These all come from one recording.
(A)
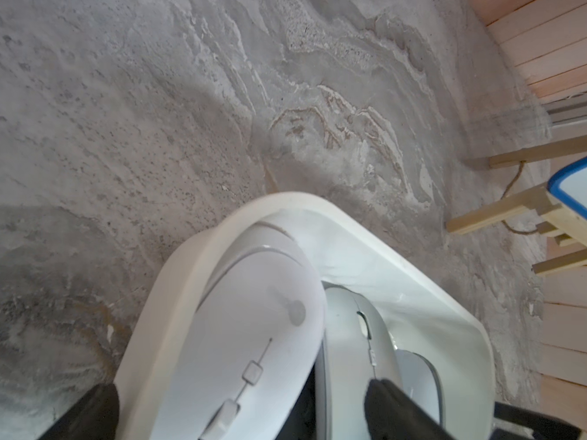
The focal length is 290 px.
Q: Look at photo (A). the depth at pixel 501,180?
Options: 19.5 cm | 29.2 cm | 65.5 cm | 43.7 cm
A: 43.7 cm
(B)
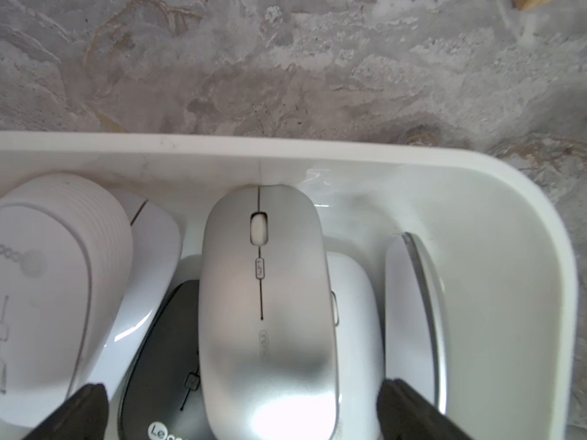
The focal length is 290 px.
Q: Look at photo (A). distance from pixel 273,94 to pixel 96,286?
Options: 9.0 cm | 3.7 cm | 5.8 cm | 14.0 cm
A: 14.0 cm
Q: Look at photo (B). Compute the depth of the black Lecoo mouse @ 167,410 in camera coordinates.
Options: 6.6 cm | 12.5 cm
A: 12.5 cm
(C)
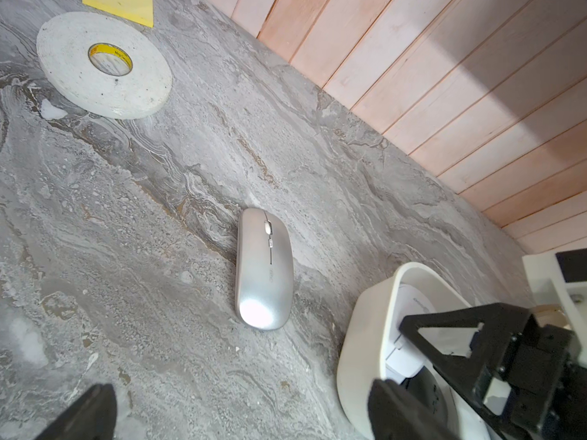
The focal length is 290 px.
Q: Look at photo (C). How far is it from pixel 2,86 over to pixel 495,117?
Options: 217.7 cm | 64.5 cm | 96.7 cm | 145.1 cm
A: 64.5 cm
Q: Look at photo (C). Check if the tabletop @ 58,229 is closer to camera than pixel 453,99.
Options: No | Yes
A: Yes
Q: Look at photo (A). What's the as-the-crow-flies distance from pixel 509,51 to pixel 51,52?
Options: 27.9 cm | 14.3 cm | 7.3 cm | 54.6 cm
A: 54.6 cm
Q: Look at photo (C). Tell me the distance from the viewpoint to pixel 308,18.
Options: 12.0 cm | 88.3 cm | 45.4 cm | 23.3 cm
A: 45.4 cm
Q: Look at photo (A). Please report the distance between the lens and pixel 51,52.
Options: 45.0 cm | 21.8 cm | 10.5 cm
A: 10.5 cm
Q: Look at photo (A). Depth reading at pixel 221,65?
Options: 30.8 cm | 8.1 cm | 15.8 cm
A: 15.8 cm
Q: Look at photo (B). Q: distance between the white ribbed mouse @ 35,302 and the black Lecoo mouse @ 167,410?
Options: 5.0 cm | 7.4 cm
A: 7.4 cm
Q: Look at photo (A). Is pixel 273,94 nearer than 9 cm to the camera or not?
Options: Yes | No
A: No
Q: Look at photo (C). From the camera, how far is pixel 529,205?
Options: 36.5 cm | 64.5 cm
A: 64.5 cm
